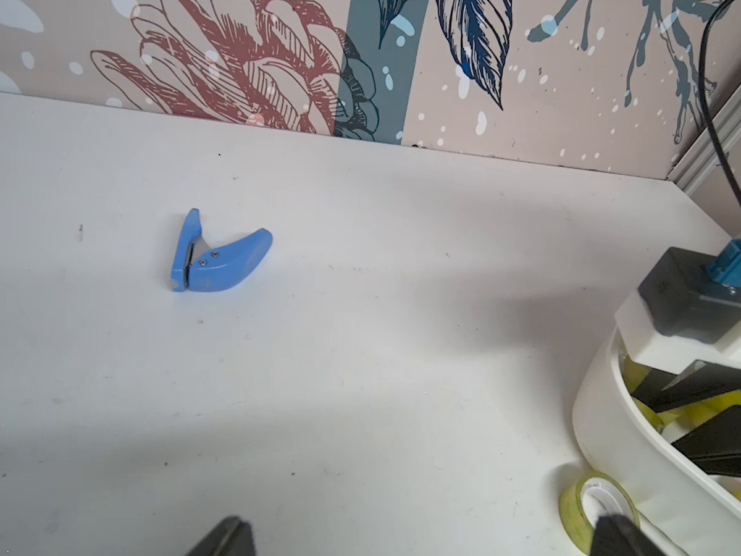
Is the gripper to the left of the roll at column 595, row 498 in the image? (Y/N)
Y
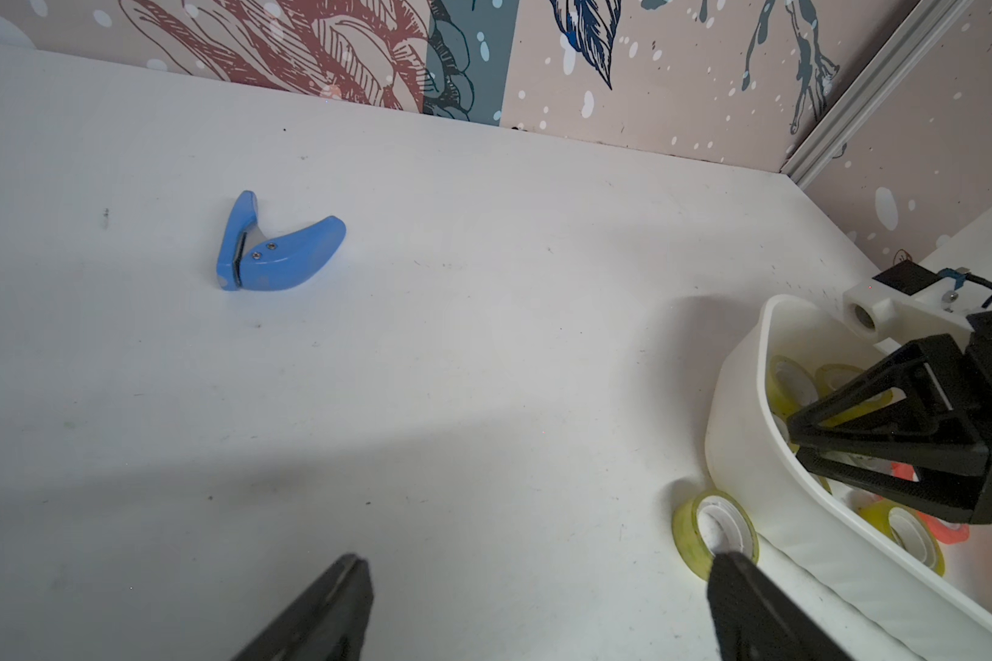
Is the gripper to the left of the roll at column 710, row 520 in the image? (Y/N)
Y
